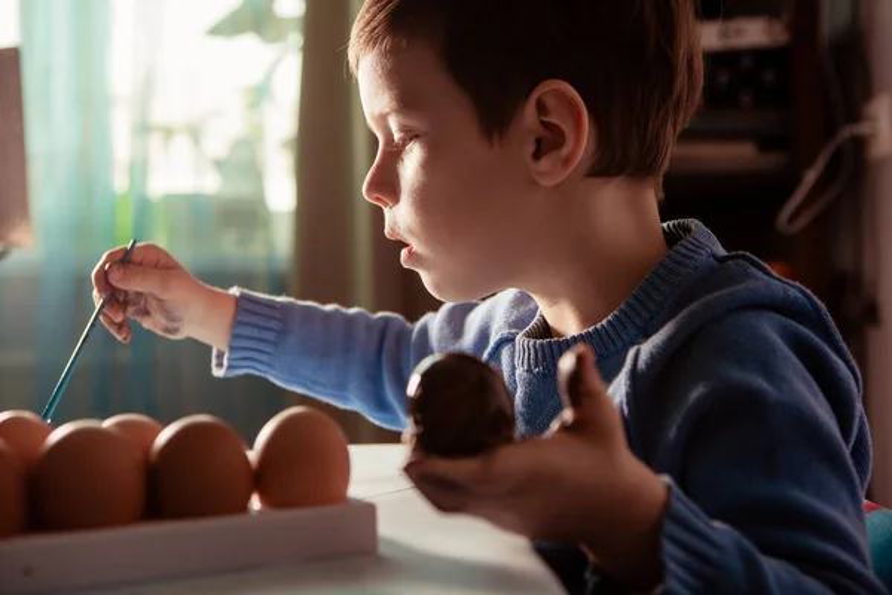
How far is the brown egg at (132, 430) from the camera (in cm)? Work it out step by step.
Edges: (102, 421), (149, 455)
Real size: about 3.4 cm
Size in the image = sqrt((149 - 102)^2 + (455 - 421)^2) = 58 px
Focal length: about 1040 px
Depth = focal length * real size / size in the image = 1040 * 3.4 / 58 = 61.0 cm
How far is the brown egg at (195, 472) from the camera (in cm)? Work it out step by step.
Edges: (149, 473), (253, 473)
Real size: about 5.5 cm
Size in the image = 253 - 149 = 104 px
Depth = focal length * real size / size in the image = 1040 * 5.5 / 104 = 55.0 cm
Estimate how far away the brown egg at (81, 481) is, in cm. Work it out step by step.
Edges: (31, 476), (145, 476)
Real size: about 5.8 cm
Size in the image = 145 - 31 = 114 px
Depth = focal length * real size / size in the image = 1040 * 5.8 / 114 = 52.9 cm
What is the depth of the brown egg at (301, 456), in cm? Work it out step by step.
Edges: (299, 405), (299, 507)
Real size: about 5.7 cm
Size in the image = 507 - 405 = 102 px
Depth = focal length * real size / size in the image = 1040 * 5.7 / 102 = 58.1 cm
